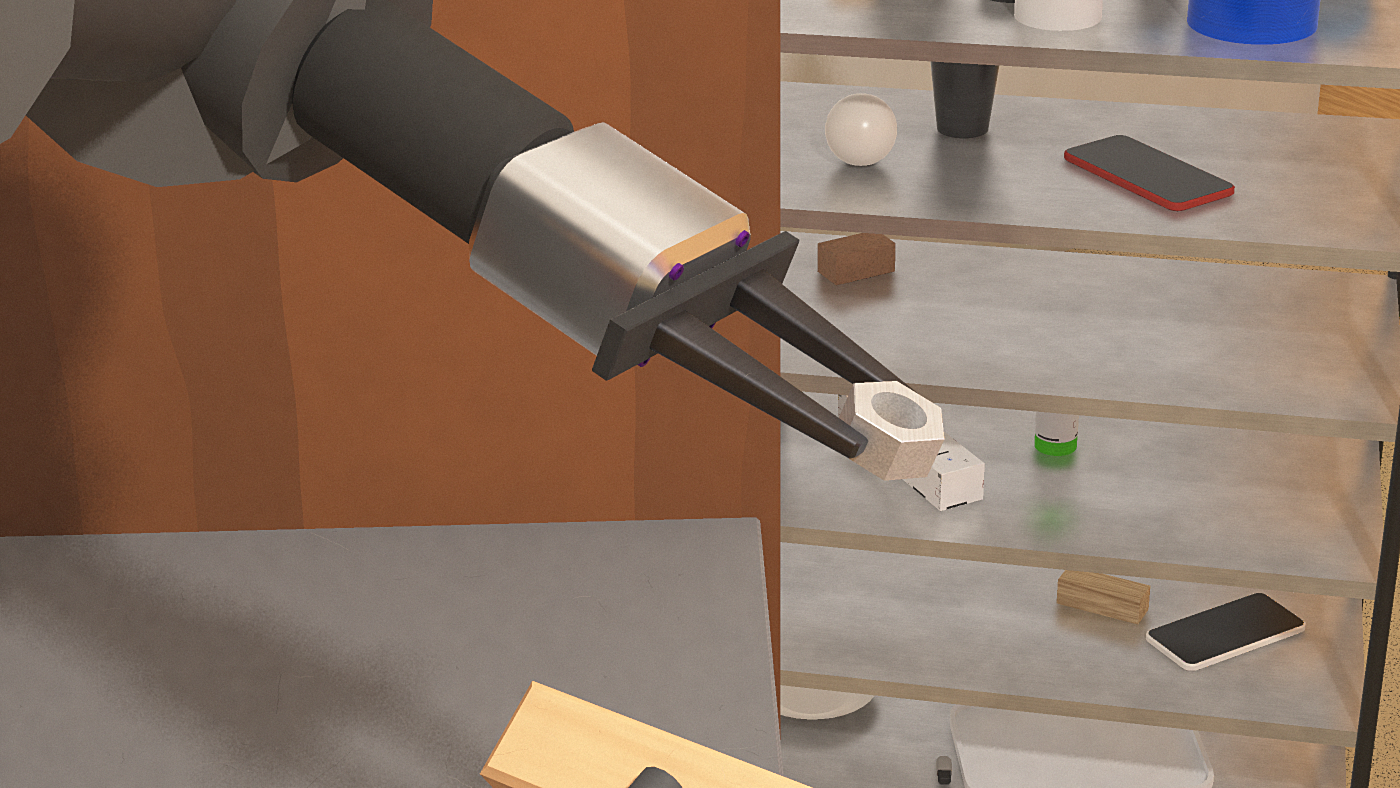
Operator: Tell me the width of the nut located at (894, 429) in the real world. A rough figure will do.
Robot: 3 cm
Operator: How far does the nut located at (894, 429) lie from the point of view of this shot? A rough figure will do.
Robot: 67 cm
